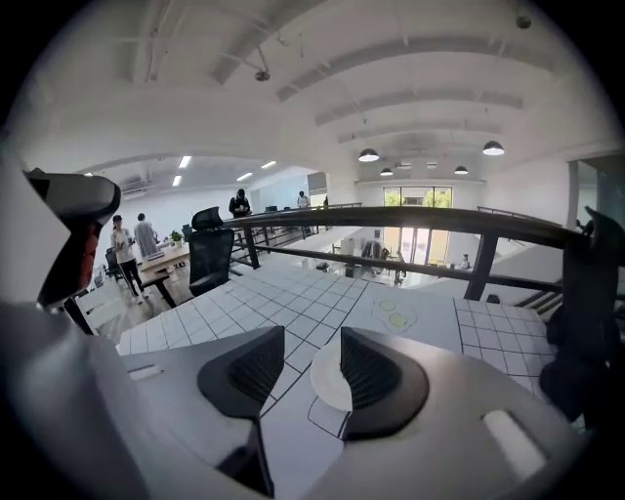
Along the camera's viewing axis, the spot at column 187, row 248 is 160 cm out.
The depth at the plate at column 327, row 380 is 21 cm.
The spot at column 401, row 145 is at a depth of 410 cm.
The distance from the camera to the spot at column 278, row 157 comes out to 302 cm.
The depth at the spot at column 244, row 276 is 67 cm.
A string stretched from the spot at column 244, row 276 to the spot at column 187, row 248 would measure 163 cm.
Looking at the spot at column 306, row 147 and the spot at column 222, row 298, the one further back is the spot at column 306, row 147.
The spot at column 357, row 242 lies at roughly 716 cm from the camera.
